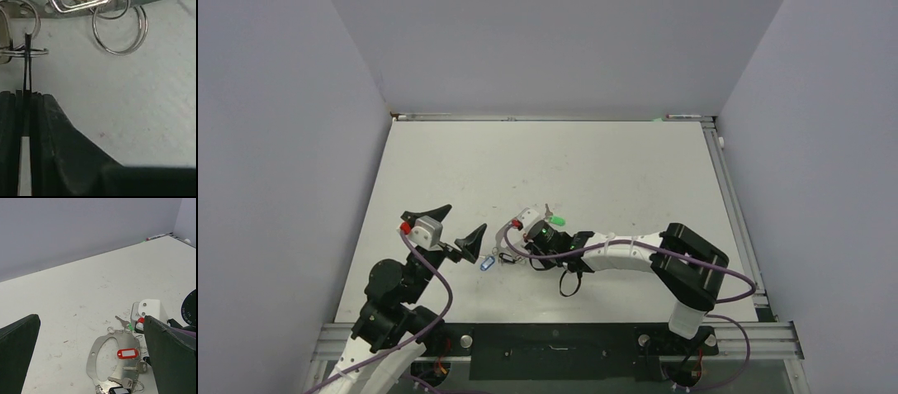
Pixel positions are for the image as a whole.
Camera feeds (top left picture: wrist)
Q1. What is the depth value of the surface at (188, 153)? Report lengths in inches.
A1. 7 inches.

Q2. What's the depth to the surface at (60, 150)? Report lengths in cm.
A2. I'd estimate 9 centimeters.

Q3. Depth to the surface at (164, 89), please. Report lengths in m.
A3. 0.17 meters from the camera.

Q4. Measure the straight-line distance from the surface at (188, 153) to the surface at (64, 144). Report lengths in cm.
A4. Roughly 10 centimeters.

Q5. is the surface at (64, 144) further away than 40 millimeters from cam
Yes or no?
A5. yes

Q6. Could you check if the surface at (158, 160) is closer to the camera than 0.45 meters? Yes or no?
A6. yes

